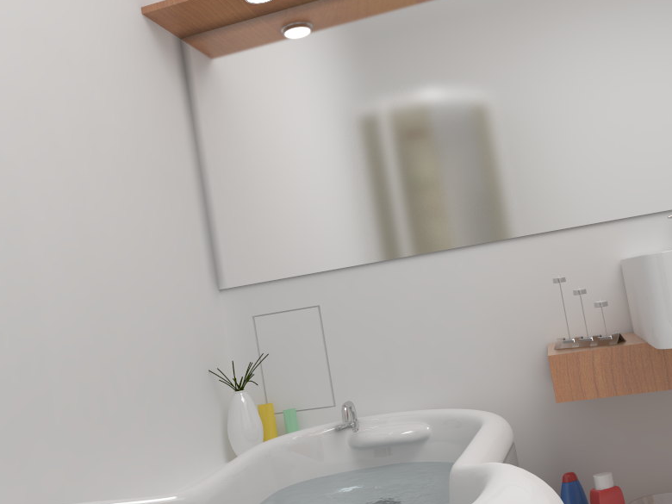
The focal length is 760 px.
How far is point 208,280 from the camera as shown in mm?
2527

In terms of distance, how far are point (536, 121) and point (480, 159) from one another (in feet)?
0.66

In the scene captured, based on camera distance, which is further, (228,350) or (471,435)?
(228,350)

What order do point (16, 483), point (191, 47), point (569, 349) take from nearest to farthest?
point (16, 483) → point (569, 349) → point (191, 47)

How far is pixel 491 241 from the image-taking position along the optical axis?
236 centimetres

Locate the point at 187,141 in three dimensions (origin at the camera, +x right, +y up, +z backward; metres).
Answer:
(-0.50, 0.37, -2.57)

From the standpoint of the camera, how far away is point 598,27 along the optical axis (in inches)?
90.4

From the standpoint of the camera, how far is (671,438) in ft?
7.27

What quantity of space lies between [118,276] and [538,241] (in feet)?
4.06

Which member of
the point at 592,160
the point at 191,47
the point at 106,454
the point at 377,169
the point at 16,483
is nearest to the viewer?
the point at 16,483

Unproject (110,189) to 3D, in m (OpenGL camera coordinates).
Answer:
(-0.60, 0.17, -2.04)

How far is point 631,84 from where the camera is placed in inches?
89.3

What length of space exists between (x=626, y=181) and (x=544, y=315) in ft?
1.52

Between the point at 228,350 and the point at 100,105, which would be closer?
the point at 100,105

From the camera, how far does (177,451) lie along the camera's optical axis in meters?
2.13

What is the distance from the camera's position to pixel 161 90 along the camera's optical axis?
96.3 inches

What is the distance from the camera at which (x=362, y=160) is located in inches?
97.4

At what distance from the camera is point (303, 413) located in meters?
2.51

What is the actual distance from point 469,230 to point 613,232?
1.38ft

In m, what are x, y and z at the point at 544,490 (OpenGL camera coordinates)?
(0.28, -0.32, -1.01)

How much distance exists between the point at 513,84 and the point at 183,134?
1077 mm

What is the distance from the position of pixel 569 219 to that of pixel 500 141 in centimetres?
31

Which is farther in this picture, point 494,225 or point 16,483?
point 494,225
